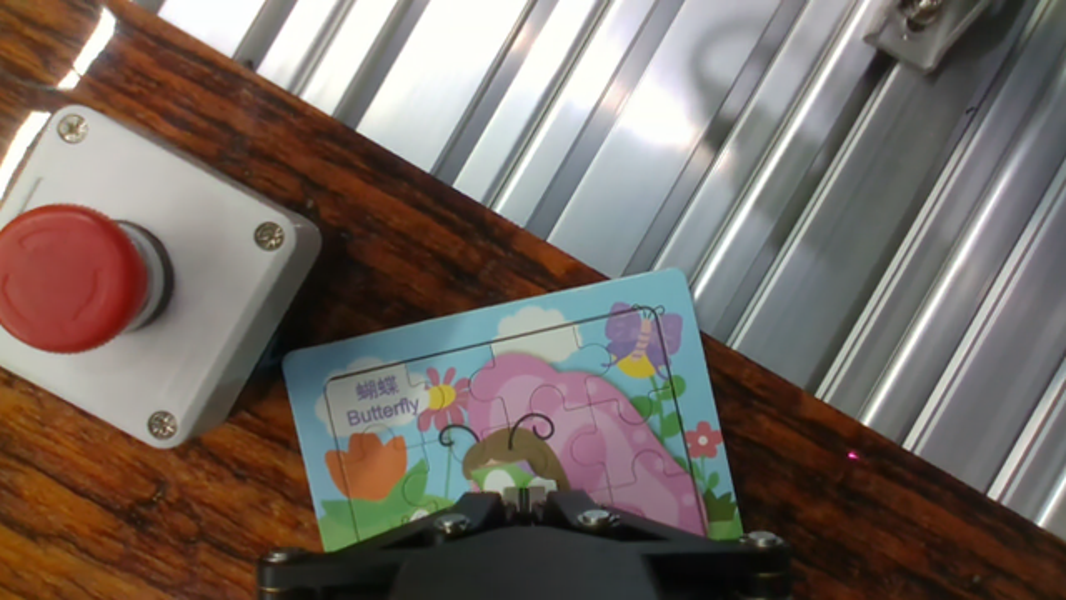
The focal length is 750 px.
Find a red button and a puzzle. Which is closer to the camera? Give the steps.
Red button: at (72, 264), depth ≈ 17.2 cm
Puzzle: at (542, 392), depth ≈ 27.0 cm
Comparison: 17.2 < 27.0
Closer: red button
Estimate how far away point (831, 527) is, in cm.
28.2
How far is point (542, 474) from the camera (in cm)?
27.0
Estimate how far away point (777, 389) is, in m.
0.28
